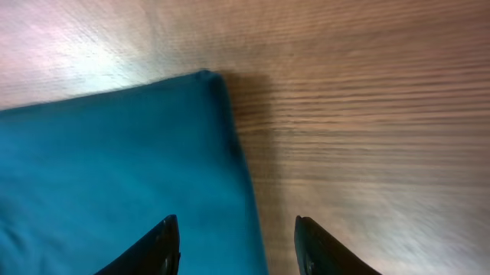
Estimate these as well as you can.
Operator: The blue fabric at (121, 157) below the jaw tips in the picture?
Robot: no
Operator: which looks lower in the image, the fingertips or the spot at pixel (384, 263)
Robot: the spot at pixel (384, 263)
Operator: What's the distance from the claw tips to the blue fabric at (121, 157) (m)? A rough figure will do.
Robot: 0.12
